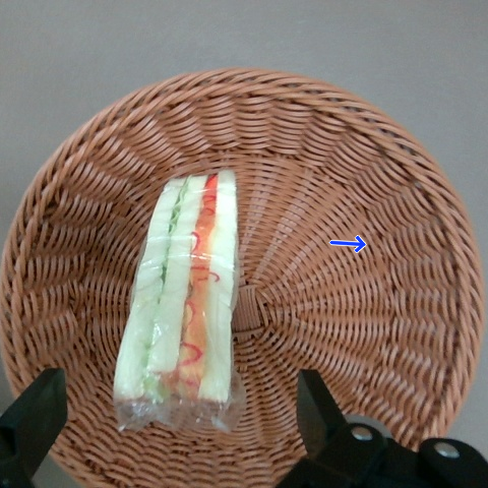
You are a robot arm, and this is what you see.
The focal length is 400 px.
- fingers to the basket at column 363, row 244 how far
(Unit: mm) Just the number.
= 167
